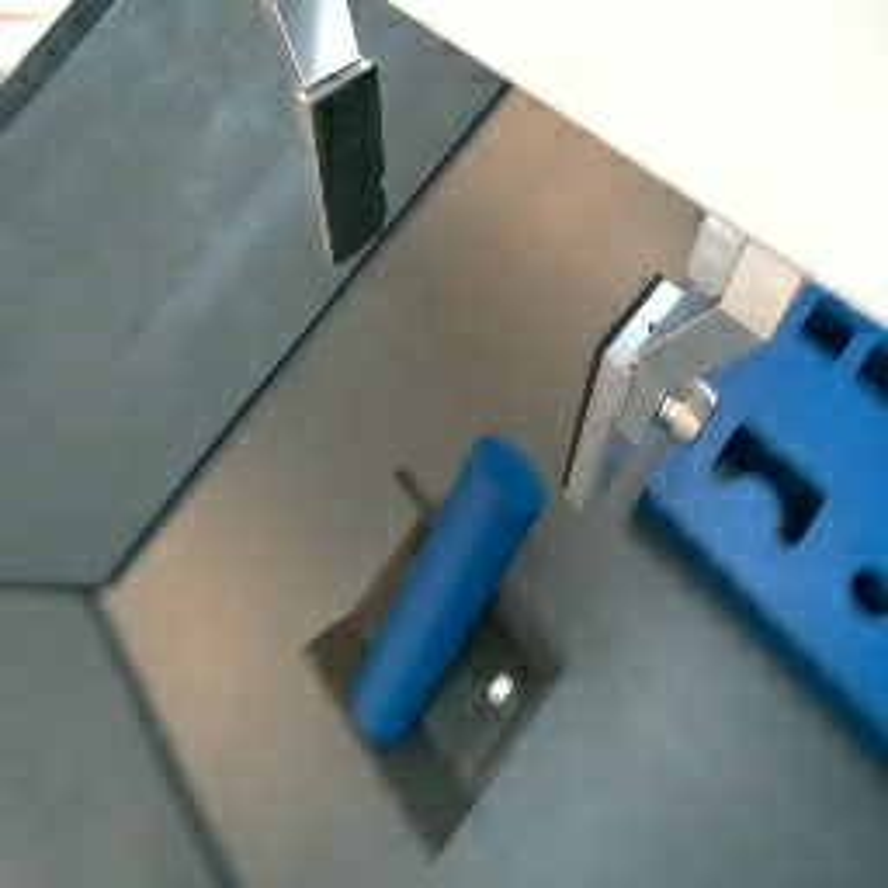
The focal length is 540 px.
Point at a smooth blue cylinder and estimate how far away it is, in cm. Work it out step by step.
Pixel: (497, 494)
Edges: (409, 577), (480, 614)
Apparent size = sqrt((480 - 409)^2 + (614 - 577)^2) = 80 px
Physical size ≈ 3.9 cm
Depth = focal length * physical size / apparent size = 540 * 3.9 / 80 = 26.3 cm
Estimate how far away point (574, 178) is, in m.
0.413
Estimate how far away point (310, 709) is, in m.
0.364
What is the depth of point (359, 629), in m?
0.362
